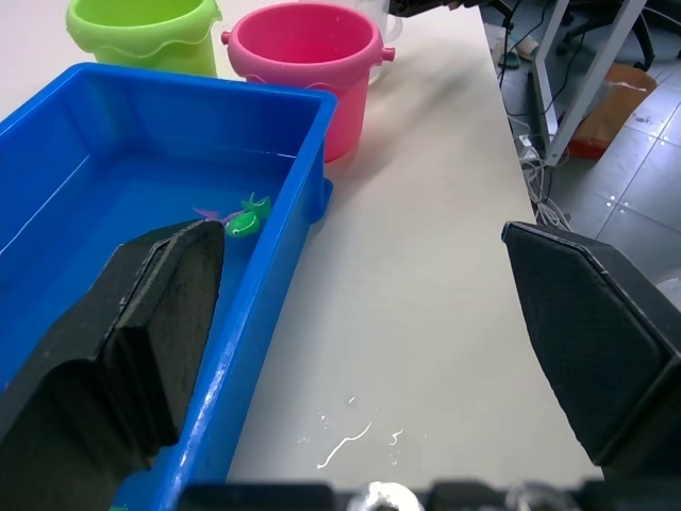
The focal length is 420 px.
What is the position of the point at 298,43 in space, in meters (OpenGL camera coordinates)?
(-0.037, 0.181, -0.357)

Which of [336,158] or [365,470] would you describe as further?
[336,158]

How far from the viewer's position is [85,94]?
0.973 ft

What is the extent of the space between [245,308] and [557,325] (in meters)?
0.13

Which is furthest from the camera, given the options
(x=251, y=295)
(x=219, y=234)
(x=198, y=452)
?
(x=251, y=295)

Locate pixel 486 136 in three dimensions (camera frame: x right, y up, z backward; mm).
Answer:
(139, 112, -396)

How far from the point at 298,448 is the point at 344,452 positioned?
0.079ft

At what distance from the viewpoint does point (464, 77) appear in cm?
46.0

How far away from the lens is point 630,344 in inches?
2.39

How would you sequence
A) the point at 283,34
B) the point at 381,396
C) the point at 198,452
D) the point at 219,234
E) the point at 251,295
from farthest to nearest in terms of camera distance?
the point at 283,34
the point at 381,396
the point at 251,295
the point at 198,452
the point at 219,234

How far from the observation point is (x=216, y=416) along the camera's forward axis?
0.15m

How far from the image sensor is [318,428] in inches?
8.85

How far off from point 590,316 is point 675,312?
11mm

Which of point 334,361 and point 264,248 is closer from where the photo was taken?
point 264,248

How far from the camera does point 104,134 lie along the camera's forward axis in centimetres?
31.8

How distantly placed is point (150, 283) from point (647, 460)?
7.8cm

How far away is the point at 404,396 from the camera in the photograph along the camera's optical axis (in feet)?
0.78

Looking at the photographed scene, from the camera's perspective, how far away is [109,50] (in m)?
0.32

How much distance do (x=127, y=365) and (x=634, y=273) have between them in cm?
7.9

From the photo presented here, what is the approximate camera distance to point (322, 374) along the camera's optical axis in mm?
245

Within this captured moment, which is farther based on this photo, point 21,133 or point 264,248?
point 21,133

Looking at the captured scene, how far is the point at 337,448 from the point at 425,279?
0.13 m

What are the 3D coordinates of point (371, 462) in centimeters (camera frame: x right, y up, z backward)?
(1.6, -10.8, -21.5)
